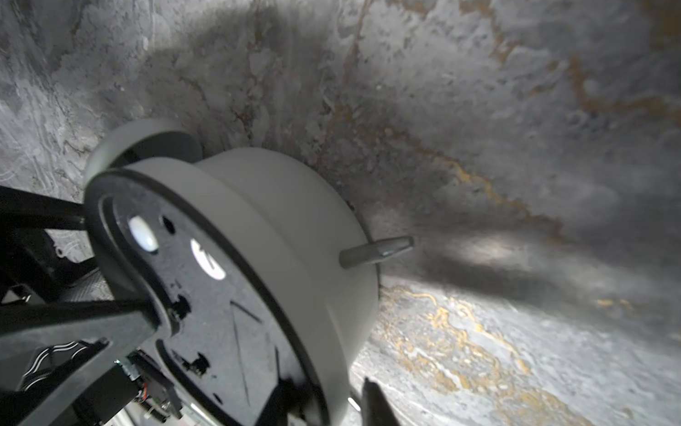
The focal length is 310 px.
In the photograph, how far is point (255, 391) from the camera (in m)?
0.100

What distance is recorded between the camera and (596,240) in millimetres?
79

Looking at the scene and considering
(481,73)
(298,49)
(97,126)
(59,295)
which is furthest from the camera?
(97,126)

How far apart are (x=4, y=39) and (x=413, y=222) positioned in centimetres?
30.1

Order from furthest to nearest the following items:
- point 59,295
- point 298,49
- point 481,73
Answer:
point 59,295
point 298,49
point 481,73

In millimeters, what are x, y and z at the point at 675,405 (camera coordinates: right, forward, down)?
(91, 84, 49)

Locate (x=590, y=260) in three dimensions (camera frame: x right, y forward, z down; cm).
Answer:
(6.4, 8.1, 1.2)

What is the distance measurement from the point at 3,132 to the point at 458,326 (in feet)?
1.456

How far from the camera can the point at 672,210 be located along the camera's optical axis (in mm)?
70

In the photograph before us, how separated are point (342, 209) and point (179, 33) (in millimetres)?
92

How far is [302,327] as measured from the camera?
0.075 meters

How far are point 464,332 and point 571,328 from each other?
0.031 meters

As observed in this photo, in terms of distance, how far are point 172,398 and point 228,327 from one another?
368 millimetres

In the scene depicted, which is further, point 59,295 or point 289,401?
point 59,295

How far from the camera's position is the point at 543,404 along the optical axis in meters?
0.105

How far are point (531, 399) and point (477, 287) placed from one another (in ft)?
0.147

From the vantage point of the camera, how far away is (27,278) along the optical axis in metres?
0.144

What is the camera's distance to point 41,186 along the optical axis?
30.6 cm

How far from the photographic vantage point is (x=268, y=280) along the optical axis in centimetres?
7.4

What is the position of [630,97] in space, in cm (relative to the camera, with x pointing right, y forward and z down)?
(5.9, 6.6, -2.2)

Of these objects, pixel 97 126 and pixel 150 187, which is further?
pixel 97 126

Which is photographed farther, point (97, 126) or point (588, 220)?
point (97, 126)

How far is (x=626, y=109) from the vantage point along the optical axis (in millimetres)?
67
